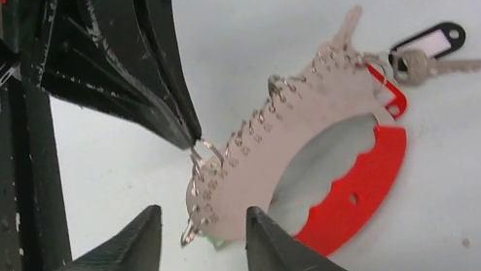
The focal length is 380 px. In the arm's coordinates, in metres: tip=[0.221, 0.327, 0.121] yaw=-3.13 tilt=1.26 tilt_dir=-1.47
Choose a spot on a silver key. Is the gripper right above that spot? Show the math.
Silver key: at (423, 66)
Going straight down, the gripper lands at: (250, 252)
Offset right in the image ≈ 0.120 m
Offset up in the image ≈ 0.114 m
Image right, in the arm's axes = (cos(yaw), sin(yaw)) = (cos(-3.13), sin(-3.13)) = (-1.000, -0.012)
Image up, in the arm's axes = (-sin(yaw), cos(yaw)) = (0.012, -1.000)
Move = offset right · image right + offset up · image up = 0.120 · (-1.000, -0.012) + 0.114 · (0.012, -1.000) = (-0.119, -0.115) m
Goal = tip + move = (0.221, 0.327) + (-0.119, -0.115) = (0.102, 0.212) m
Distance to move = √((-0.119)² + (-0.115)²) = 0.165 m
Lined up (within 0.02 m)? 0.165 ≥ 0.02, so no
